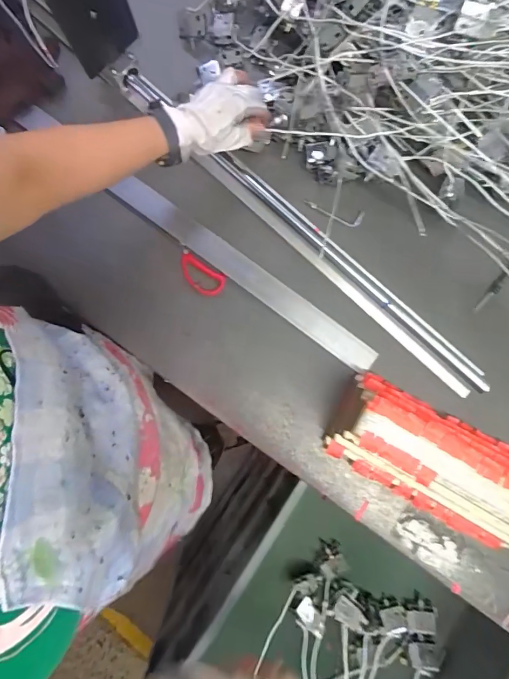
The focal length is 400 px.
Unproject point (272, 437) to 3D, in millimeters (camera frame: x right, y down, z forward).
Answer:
(21, 121, 556)

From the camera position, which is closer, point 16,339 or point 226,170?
point 16,339

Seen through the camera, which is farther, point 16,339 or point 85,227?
point 85,227

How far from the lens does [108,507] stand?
1.076 ft

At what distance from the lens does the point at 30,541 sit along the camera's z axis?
25.1 cm

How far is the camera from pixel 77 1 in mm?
424

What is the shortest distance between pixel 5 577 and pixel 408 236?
1.887 ft

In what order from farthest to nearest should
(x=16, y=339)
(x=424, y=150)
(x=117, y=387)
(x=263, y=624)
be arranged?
1. (x=263, y=624)
2. (x=424, y=150)
3. (x=117, y=387)
4. (x=16, y=339)

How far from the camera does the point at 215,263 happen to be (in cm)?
55.9

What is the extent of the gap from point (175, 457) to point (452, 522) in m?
0.346

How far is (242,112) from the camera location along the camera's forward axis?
0.457m

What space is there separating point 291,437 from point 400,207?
35.8 cm

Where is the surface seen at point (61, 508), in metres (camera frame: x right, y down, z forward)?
(-0.126, 0.106, 0.278)

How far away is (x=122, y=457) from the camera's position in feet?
1.225

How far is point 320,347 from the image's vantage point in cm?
55.9

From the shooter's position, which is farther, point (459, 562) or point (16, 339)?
point (459, 562)

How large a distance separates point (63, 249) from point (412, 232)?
0.494 m

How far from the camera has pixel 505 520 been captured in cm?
44.8

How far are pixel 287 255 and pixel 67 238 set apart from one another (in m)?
0.306

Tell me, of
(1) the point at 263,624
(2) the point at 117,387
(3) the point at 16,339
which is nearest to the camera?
(3) the point at 16,339

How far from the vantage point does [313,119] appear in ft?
1.693

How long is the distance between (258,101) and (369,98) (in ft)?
0.469

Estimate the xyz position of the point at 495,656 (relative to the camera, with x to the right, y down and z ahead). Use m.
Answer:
(0.406, 0.523, 0.792)
